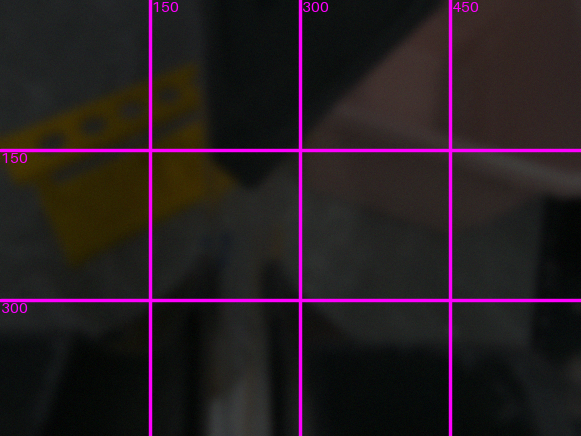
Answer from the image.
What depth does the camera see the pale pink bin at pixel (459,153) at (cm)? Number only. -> 26.3
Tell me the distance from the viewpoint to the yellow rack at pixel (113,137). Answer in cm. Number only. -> 28.7
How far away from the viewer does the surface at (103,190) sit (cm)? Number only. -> 34.7
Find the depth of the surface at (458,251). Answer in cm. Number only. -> 40.1
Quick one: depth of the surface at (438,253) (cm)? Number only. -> 39.5
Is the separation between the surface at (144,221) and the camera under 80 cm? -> Yep
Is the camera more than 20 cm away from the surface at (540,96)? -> Yep
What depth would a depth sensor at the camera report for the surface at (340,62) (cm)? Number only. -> 7.4
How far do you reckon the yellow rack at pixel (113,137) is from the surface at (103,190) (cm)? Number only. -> 7.9
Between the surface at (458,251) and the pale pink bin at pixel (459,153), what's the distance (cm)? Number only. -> 16.6
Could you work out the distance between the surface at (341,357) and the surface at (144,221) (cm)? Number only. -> 33.5
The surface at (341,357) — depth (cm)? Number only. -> 3.9
